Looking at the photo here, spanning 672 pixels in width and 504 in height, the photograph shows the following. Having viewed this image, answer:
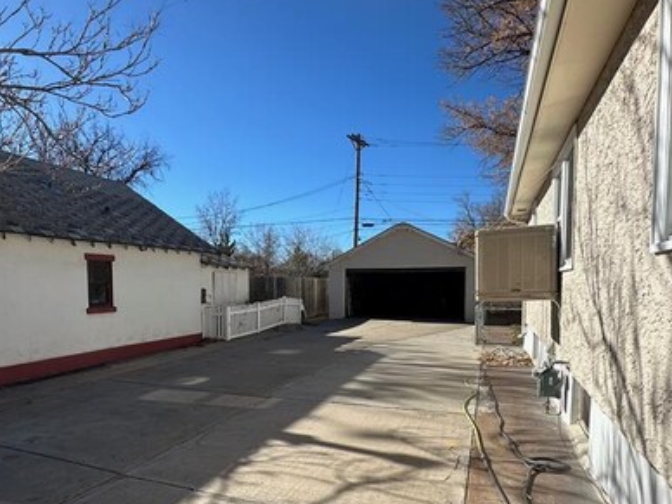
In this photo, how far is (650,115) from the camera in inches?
131

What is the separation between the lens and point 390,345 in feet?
43.5

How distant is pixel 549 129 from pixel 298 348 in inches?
314

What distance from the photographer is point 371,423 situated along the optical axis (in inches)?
233

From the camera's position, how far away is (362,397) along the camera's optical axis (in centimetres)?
724

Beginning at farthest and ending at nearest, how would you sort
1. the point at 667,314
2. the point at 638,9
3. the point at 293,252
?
the point at 293,252, the point at 638,9, the point at 667,314

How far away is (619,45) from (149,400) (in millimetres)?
6560

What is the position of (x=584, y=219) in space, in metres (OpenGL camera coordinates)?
(2.27, 0.27, -5.16)

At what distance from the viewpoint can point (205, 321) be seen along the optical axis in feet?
47.4

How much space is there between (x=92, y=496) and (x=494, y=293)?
5225 mm

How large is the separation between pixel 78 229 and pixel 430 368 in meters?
7.59

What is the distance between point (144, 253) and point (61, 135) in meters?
5.51

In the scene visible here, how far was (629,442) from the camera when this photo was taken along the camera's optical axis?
10.9 feet

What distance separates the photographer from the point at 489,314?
684 inches

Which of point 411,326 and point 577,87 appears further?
point 411,326

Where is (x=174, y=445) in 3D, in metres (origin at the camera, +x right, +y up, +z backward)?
(-1.66, -1.99, -5.05)

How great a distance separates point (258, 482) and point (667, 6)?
4.10m

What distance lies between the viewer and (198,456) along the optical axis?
475 cm

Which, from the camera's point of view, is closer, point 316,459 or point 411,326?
point 316,459

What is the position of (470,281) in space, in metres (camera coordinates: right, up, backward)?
(5.40, -1.34, -22.09)

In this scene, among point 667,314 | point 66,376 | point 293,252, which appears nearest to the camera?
point 667,314

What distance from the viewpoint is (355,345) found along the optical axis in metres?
13.2

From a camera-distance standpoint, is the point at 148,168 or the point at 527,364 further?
the point at 148,168
